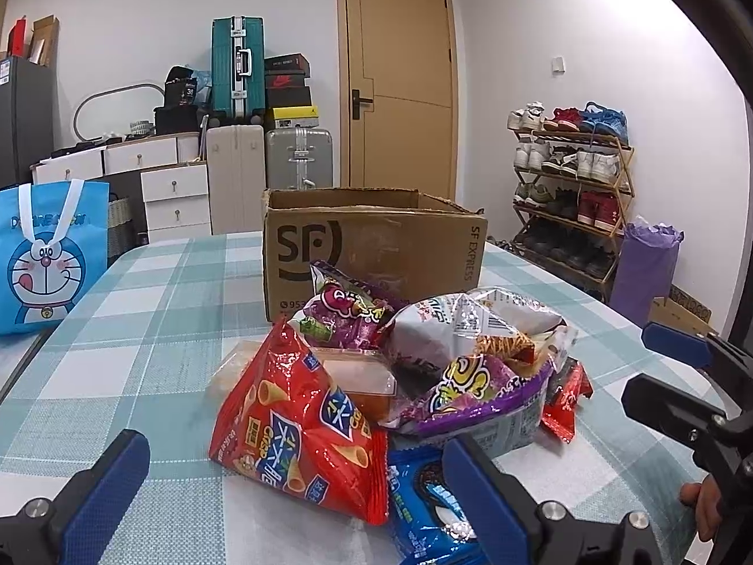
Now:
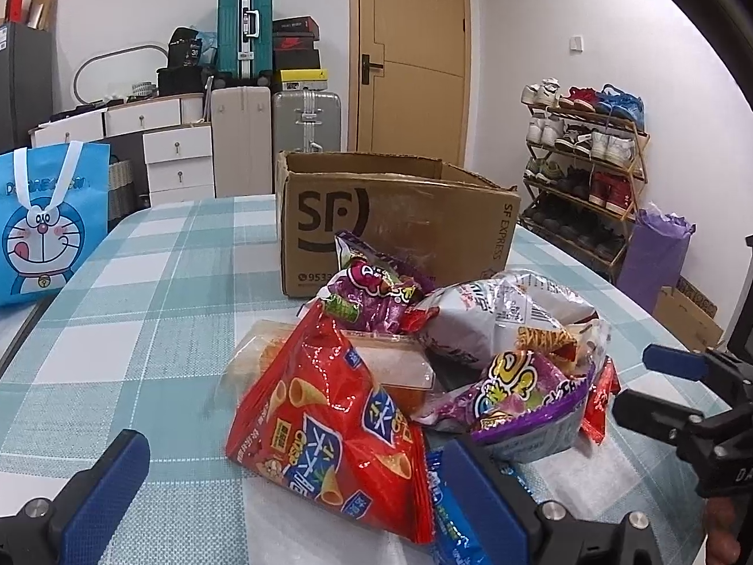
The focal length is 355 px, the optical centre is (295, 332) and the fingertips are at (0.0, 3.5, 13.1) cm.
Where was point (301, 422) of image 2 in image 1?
[268, 418]
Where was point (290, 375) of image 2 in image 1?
[259, 378]
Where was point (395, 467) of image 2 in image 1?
[352, 457]
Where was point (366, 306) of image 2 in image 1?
[339, 327]
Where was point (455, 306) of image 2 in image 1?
[410, 319]
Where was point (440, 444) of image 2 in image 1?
[407, 445]
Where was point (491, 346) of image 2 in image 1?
[450, 355]
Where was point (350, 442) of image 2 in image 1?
[308, 432]
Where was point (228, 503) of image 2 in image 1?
[208, 497]
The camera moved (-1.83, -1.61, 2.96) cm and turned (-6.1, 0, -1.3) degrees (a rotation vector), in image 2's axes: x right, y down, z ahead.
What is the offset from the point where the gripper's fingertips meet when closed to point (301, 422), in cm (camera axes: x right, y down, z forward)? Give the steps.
In image 1: (268, 418)
Lens distortion: small
With the camera's turn undone = (268, 418) rotated by (6.1, 0, 1.3) degrees = (267, 378)
Shift in y = 378 − 422 = -44 px
Pixels from centre = 378 − 332 = 46 px
Depth = (focal length × move down − pixels from centre × move ahead) ÷ shift = (355 × (-1.61) − 46 × 2.96) ÷ (-44) = (-571.55 − 136.16) ÷ (-44) = -707.71 ÷ (-44) = 16.1 cm
Right of the camera = (x − centre x) × depth ÷ focal length = (301 − 295) × 16.1 ÷ 355 = 0.3 cm
Down from the camera = (y − centre y) × depth ÷ focal length = (422 − 332) × 16.1 ÷ 355 = 4.1 cm
From the fingertips = (right, down, depth) − fingertips = (0.3, 4.1, 16.1) − (0.0, 3.5, 13.1) = (0.3, 0.6, 3.0) cm
Between the fingers? no
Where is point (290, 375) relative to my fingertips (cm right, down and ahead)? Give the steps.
In image 1: (259, 378)
Lens distortion: small
With the camera's turn undone = (259, 378) rotated by (6.1, 0, 1.3) degrees = (259, 339)
Shift in y = 339 − 375 = -36 px
Pixels from centre = 339 − 332 = 7 px
Depth = (focal length × move down − pixels from centre × move ahead) ÷ shift = (355 × (-1.61) − 7 × 2.96) ÷ (-36) = (-571.55 − 20.72) ÷ (-36) = -592.27 ÷ (-36) = 16.5 cm
Right of the camera = (x − centre x) × depth ÷ focal length = (290 − 295) × 16.5 ÷ 355 = -0.2 cm
Down from the camera = (y − centre y) × depth ÷ focal length = (375 − 332) × 16.5 ÷ 355 = 2.0 cm
From the fingertips = (right, down, depth) − fingertips = (-0.2, 2.0, 16.5) − (0.0, 3.5, 13.1) = (-0.2, -1.5, 3.4) cm
Between the fingers? no
